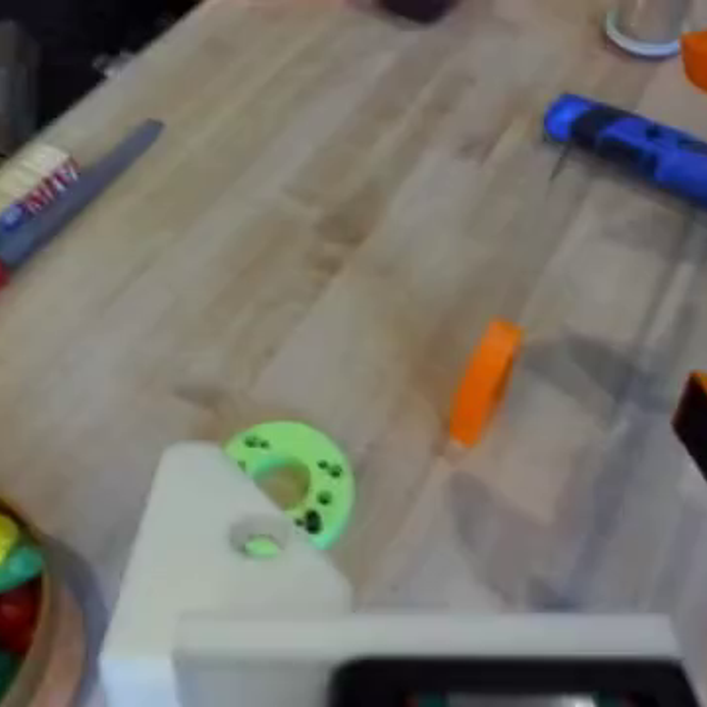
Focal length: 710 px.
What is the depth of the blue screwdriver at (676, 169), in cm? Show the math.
Actual span ≈ 4.5 cm
Opposite edges: (668, 191), (689, 136)
Apparent span = √((689 - 668)² + (191 - 136)²) = 59 px
Depth = focal length · actual span / apparent span = 710 · 4.5 / 59 = 54.2 cm
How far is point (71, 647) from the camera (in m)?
0.35
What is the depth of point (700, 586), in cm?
42.2
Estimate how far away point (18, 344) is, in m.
0.52
